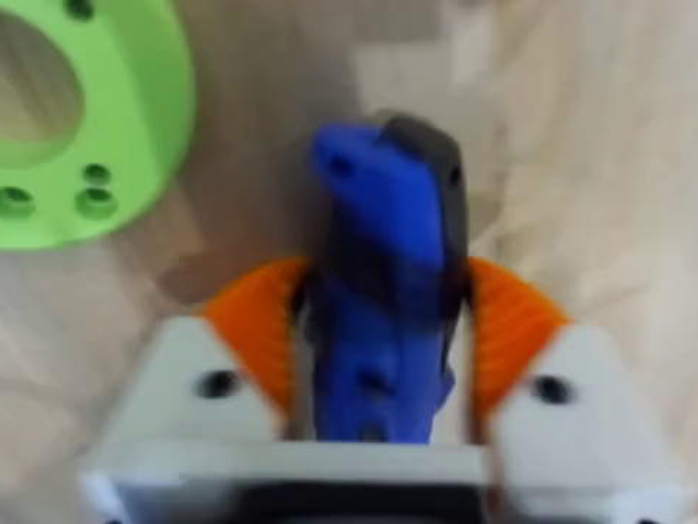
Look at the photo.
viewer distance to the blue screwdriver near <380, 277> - 173 millimetres
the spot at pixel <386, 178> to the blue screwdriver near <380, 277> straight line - 32 millimetres
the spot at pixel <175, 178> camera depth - 170 millimetres
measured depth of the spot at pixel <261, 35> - 153 millimetres
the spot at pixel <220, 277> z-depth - 194 millimetres
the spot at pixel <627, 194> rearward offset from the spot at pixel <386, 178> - 62 millimetres
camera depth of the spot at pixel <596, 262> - 245 millimetres
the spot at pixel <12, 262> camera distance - 172 millimetres
